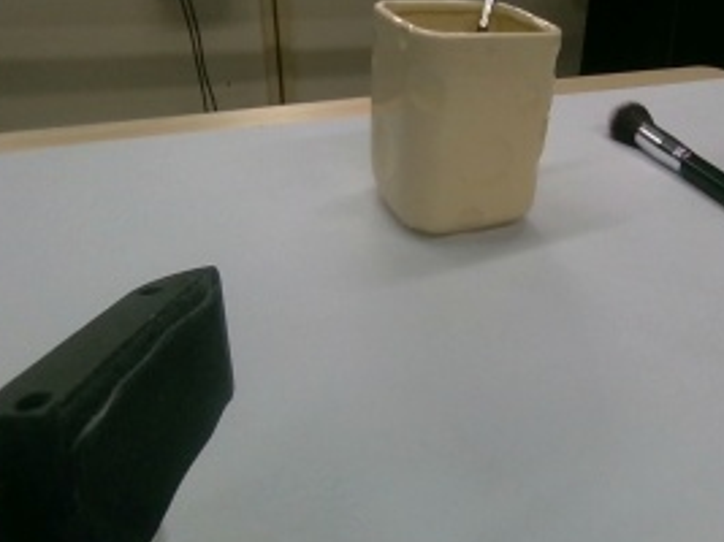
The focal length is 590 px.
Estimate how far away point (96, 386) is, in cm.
6.1
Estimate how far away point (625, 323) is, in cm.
27.2
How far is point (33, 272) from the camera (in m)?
0.273
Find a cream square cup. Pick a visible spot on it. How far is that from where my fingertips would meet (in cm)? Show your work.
Where the fingertips would meet: at (498, 288), depth ~ 11.4 cm
Cream square cup: at (462, 79), depth ~ 27.2 cm
Forward = object depth - fingertip depth = 27.2 - 11.4 = 15.8 cm
Right of the fingertips ~ -0.3 cm
Down from the fingertips ~ -8.6 cm
Distance = sqrt(forward**2 + right**2 + down**2) = sqrt(15.8**2 + (-0.3)**2 + (-8.6)**2) = 18.0 cm
